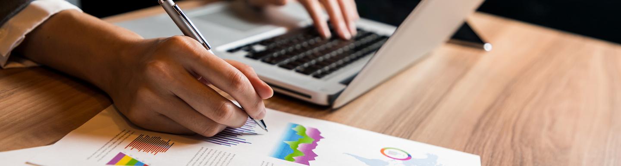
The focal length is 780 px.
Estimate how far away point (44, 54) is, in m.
0.747
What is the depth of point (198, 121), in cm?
63.7
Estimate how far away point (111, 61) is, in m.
0.684
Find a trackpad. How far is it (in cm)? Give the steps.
Location: (230, 21)
Endpoints: (194, 17), (265, 25)
Apparent size = sqrt((265 - 194)^2 + (25 - 17)^2) = 71 px
Actual size: about 9.0 cm
Depth = focal length * actual size / apparent size = 780 * 9.0 / 71 = 98.9 cm
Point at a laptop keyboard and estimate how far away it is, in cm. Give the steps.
Location: (313, 51)
Endpoints: (228, 51), (383, 43)
Apparent size = sqrt((383 - 228)^2 + (51 - 43)^2) = 155 px
Actual size: about 17.5 cm
Depth = focal length * actual size / apparent size = 780 * 17.5 / 155 = 88.1 cm
